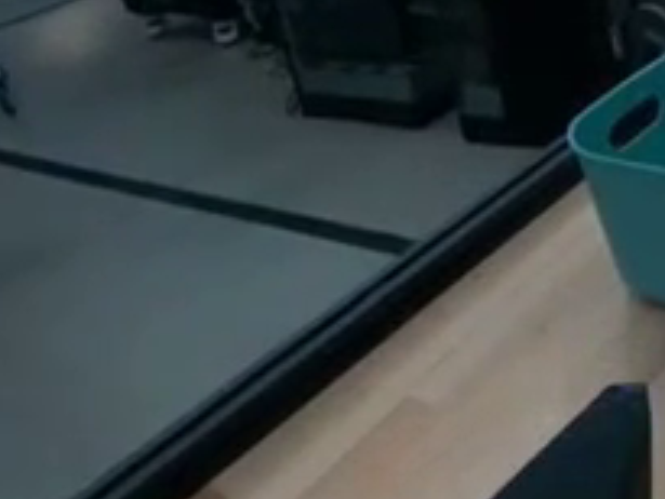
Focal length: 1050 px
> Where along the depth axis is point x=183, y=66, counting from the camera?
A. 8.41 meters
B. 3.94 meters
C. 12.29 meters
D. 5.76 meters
B. 3.94 meters
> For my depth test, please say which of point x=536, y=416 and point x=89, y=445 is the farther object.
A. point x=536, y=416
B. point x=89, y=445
B. point x=89, y=445
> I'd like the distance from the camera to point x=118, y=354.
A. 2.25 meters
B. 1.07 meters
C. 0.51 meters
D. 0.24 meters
A. 2.25 meters
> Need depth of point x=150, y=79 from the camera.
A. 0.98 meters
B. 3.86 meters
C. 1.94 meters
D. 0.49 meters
B. 3.86 meters
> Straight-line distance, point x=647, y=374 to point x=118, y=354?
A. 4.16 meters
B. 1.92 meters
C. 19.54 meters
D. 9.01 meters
B. 1.92 meters
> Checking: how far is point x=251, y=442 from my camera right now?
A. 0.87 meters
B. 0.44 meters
B. 0.44 meters
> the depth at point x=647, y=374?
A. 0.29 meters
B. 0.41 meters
B. 0.41 meters
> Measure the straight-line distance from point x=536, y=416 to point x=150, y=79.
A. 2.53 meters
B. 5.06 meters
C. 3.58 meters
C. 3.58 meters
